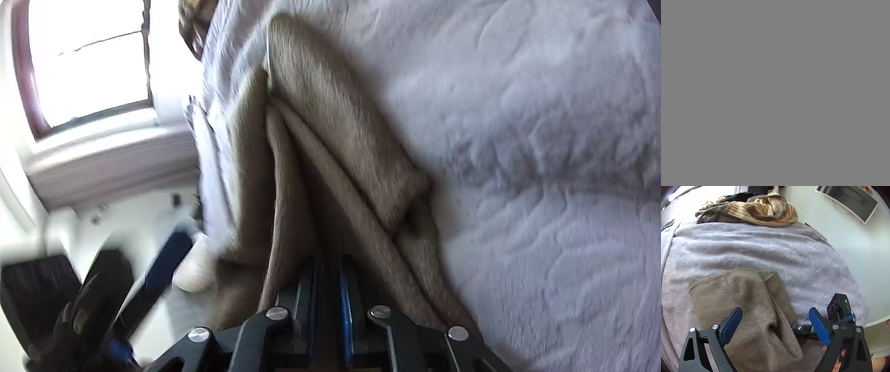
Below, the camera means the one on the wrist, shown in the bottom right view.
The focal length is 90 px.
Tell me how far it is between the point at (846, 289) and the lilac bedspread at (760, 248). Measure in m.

They're about 0.376 metres apart.

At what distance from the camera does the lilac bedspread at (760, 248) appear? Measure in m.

It's 0.267 metres away.

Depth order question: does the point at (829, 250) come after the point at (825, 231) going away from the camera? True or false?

false

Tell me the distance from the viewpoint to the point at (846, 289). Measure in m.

Roughly 0.296 metres from the viewpoint.

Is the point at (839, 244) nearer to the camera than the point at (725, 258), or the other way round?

Pretty sure it's the point at (725, 258).

